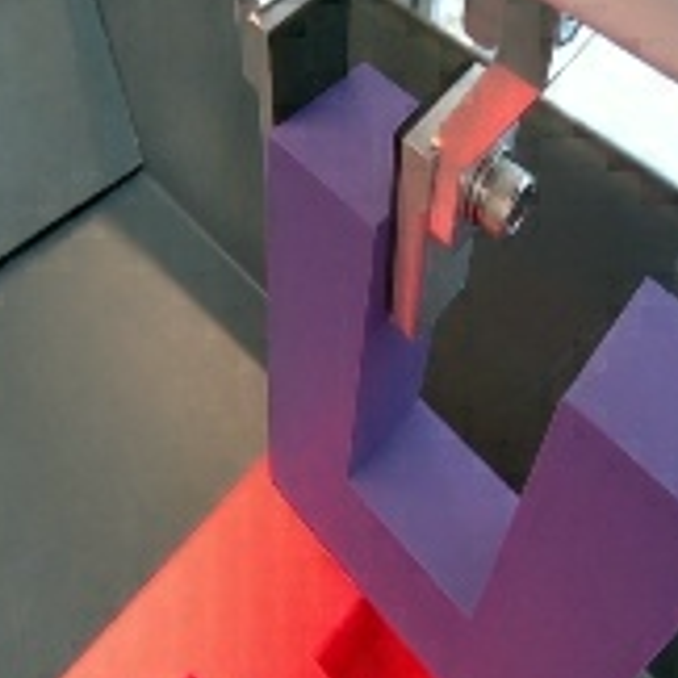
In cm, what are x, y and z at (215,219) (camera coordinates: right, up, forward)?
(-8.0, 5.7, 42.3)

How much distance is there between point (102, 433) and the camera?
348 mm

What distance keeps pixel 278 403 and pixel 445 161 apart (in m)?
0.08

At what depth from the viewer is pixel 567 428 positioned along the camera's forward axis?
111 millimetres

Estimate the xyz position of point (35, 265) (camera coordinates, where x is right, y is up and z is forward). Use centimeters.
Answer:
(-19.0, 3.4, 40.6)

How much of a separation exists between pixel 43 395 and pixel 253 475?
0.15 meters

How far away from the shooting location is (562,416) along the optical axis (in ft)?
0.36

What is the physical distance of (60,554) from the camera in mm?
311

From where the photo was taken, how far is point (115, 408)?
0.36m

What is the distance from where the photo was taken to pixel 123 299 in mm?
398

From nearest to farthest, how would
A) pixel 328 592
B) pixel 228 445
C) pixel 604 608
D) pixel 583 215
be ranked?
pixel 604 608 → pixel 328 592 → pixel 583 215 → pixel 228 445

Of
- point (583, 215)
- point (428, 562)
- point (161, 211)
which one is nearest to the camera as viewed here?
point (428, 562)

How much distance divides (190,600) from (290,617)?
39 millimetres

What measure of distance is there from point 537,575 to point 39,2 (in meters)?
0.43

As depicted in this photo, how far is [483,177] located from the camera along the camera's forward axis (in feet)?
0.38

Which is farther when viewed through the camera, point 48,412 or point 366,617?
point 48,412

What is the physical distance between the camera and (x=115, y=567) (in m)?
0.31

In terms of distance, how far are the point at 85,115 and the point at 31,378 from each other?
0.489 feet

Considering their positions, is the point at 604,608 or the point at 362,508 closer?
the point at 604,608

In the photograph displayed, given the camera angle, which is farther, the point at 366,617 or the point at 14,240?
the point at 14,240

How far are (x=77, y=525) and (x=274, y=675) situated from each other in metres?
0.14

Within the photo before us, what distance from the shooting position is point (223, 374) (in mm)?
374

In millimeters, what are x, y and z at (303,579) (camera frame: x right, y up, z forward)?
(-14, -72, 258)
